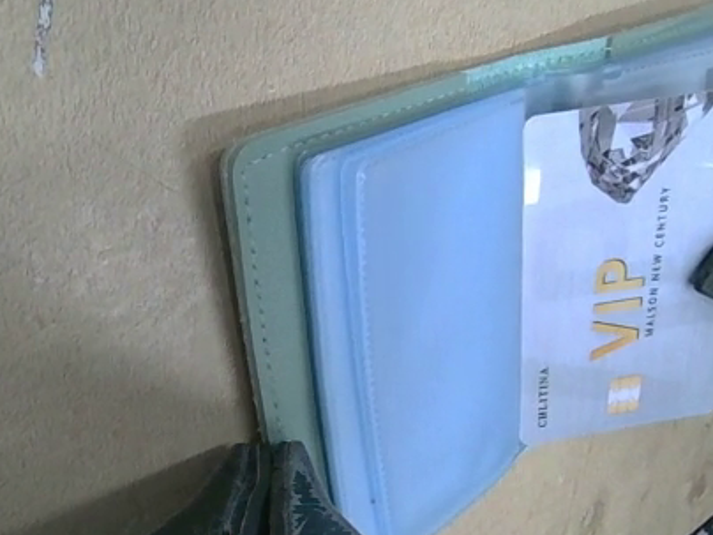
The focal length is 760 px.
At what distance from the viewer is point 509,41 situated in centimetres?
16.7

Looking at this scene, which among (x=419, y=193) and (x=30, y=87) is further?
(x=419, y=193)

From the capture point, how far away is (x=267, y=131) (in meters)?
0.131

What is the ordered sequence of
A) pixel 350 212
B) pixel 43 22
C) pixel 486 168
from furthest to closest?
pixel 486 168
pixel 350 212
pixel 43 22

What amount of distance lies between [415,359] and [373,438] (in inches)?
0.72

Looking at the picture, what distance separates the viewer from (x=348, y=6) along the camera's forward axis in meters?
0.139

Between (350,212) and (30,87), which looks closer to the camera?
(30,87)

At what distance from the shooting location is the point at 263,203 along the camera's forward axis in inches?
5.05

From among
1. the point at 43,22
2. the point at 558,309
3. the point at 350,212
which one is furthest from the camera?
the point at 558,309

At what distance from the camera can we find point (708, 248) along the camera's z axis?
18.4cm

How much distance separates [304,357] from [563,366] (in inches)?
3.09

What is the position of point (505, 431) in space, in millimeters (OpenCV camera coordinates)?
(37, 41, 188)

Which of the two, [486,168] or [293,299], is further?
[486,168]

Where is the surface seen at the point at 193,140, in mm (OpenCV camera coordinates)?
(-27, -21, 125)

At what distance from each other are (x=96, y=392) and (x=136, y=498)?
0.024m

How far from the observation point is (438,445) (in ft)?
0.554

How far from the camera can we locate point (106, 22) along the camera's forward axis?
0.112 metres

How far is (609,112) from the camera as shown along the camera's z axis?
169mm

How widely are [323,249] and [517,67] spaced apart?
64 mm

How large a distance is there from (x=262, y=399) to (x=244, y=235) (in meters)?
0.033

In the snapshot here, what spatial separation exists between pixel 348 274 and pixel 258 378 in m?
0.026

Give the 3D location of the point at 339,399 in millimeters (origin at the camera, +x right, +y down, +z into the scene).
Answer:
(-3, 25, 144)

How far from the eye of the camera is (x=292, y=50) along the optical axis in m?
0.133
